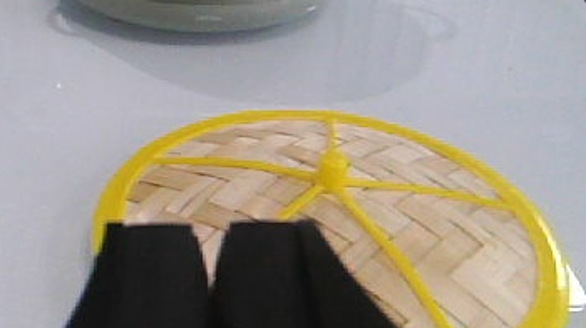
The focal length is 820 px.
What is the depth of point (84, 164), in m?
0.466
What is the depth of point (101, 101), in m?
0.533
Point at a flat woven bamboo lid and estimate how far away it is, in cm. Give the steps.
Location: (375, 215)
Edge pixels: (140, 147), (568, 313)
Span in pixels = sqrt((568 - 140)^2 + (313 - 147)^2) = 459 px
True span: about 22.0 cm
Distance from the camera = focal length * true span / span in pixels = 820 * 22.0 / 459 = 39.3 cm
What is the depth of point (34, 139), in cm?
48.7
